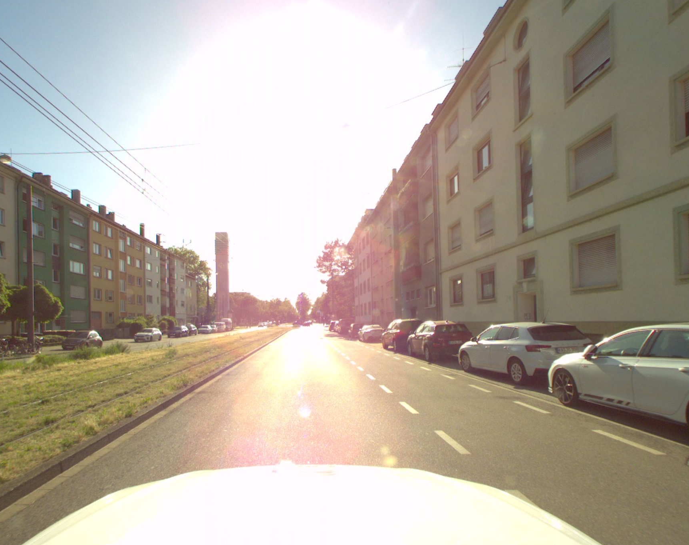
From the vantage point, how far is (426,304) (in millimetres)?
29003

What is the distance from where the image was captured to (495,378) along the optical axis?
11.0 metres

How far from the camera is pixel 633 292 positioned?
11608 mm

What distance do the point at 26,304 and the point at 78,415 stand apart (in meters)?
28.2

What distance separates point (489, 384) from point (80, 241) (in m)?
48.2

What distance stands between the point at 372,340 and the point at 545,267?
17081mm

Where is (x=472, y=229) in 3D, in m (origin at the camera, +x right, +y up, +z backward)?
(6.52, 2.10, -21.71)

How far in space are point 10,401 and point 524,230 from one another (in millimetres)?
17940

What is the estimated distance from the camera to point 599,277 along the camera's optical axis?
1308 centimetres

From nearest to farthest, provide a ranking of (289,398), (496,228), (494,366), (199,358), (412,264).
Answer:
1. (289,398)
2. (494,366)
3. (199,358)
4. (496,228)
5. (412,264)

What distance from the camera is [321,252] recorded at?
74.9 meters

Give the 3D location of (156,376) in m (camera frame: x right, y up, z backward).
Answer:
(-5.45, -2.95, -10.36)

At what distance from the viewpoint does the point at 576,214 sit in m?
14.0

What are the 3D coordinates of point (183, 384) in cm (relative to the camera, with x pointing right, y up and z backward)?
(-384, -263, -859)

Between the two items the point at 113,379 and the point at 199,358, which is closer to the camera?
the point at 113,379

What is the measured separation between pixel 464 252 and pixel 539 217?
6.75 m

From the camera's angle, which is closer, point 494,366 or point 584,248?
point 494,366

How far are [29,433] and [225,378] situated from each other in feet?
21.2

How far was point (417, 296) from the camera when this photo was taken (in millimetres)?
31131

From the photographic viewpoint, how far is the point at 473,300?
70.0 ft

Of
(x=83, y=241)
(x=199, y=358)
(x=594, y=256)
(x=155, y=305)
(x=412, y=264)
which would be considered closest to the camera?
(x=594, y=256)

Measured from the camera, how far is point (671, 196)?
10.7 metres

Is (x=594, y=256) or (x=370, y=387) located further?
(x=594, y=256)
